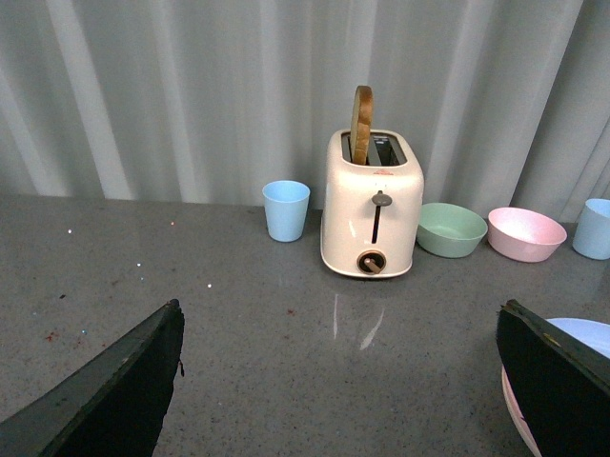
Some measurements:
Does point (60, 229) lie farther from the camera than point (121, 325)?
yes
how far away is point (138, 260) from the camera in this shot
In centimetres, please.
59.6
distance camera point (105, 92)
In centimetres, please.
64.3
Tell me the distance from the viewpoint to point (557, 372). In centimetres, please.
7.9
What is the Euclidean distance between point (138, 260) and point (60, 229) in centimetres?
18.9
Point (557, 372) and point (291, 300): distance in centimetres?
45.6
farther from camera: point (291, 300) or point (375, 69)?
point (375, 69)
